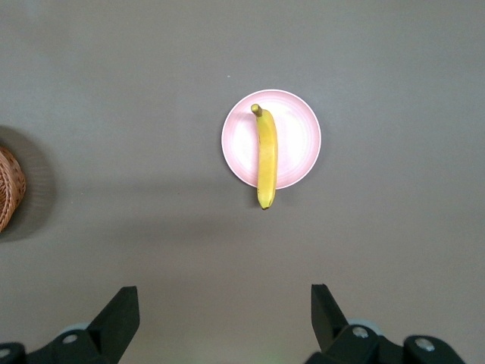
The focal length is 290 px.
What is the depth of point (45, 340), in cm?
67.3
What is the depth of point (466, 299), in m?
0.651
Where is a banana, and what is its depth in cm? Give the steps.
Pixel: (265, 121)
Opposite edges: (263, 109), (270, 205)
Apparent size = sqrt((270 - 263)^2 + (205 - 109)^2) = 96 px
Real size ≈ 17.8 cm
Distance from the camera = focal length * real size / apparent size = 290 * 17.8 / 96 = 53.8 cm
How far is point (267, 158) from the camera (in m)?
0.560
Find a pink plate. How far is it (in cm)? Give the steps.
Pixel: (295, 120)
Opposite edges: (222, 133), (320, 143)
Apparent size = sqrt((320 - 222)^2 + (143 - 133)^2) = 99 px
Real size ≈ 19.8 cm
Distance from the camera = focal length * real size / apparent size = 290 * 19.8 / 99 = 58.0 cm
